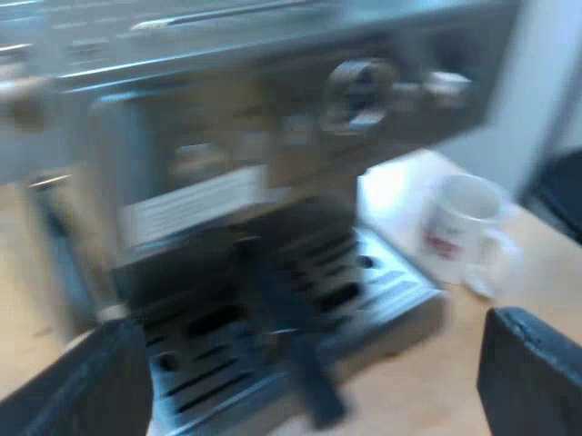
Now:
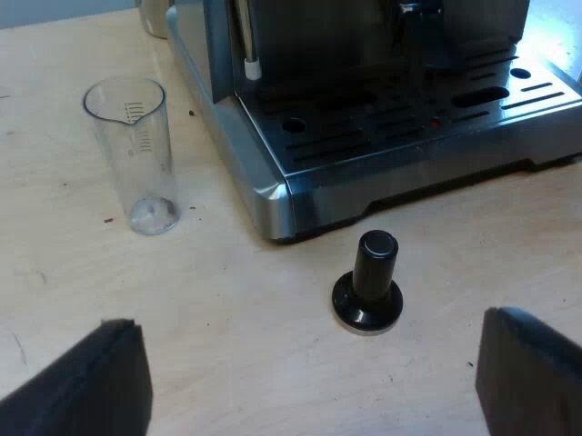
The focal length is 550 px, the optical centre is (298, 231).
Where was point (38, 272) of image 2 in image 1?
out of view
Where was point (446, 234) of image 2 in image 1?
out of view
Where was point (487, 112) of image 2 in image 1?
[349, 316]
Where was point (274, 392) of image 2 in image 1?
out of view
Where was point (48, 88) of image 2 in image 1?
out of view
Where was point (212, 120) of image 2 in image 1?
hidden
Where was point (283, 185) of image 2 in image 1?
out of view
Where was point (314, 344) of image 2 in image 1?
out of view
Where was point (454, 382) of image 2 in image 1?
out of view
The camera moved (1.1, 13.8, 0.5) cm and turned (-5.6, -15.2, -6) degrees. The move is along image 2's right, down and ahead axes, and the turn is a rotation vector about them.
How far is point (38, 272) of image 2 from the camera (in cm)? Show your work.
In image 1: out of view, so can't triangulate
Depth by eye ≈ 40.3 cm
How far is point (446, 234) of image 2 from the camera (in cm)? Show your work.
In image 1: out of view, so can't triangulate
Depth by eye ≈ 44.1 cm
